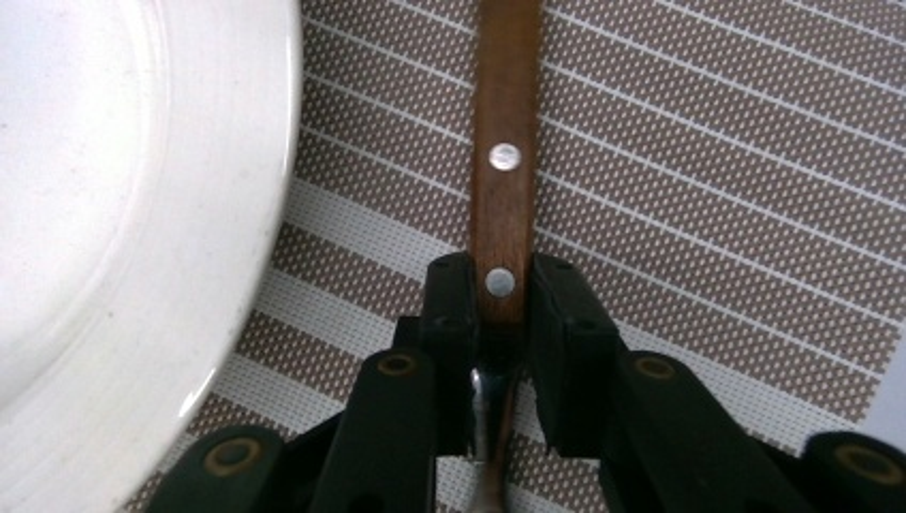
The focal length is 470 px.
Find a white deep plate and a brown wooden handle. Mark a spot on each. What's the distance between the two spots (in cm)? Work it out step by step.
White deep plate: at (152, 212), depth: about 9.1 cm
Brown wooden handle: at (501, 223), depth: about 9.1 cm
Gap across the image: about 6.9 cm
Depth gap = 9.1 - 9.1 = 0.0 cm
Straight-line distance = sqrt(gap across the image^2 + depth gap^2) = sqrt(6.9^2 + 0.0^2) = 6.9 cm
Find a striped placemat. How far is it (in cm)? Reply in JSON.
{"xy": [721, 174], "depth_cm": 11.1}
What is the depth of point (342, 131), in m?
0.116
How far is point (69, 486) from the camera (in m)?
0.083
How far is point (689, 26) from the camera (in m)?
0.114
